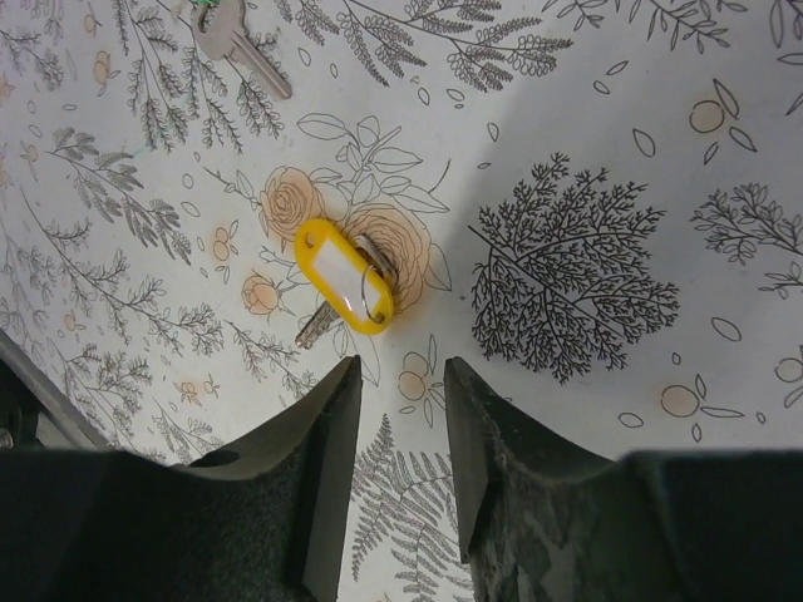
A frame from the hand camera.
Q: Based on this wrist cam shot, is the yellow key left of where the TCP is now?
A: yes
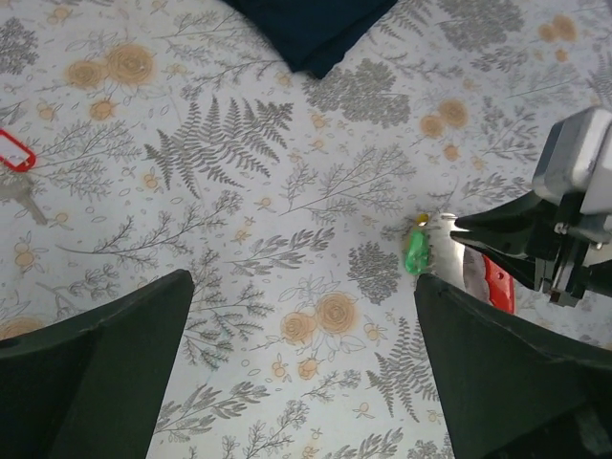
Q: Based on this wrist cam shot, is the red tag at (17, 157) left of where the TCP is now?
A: yes
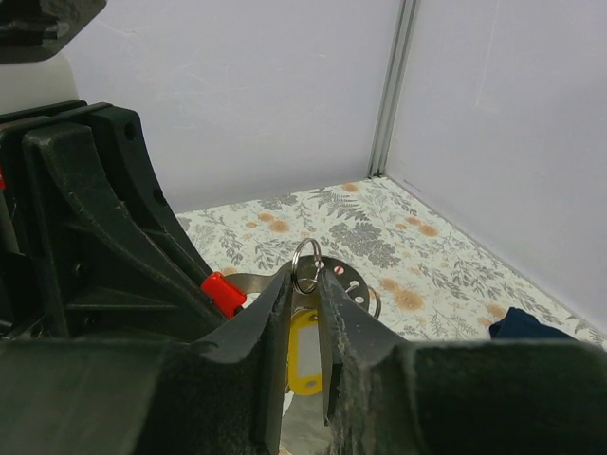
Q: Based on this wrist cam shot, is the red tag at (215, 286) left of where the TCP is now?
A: yes
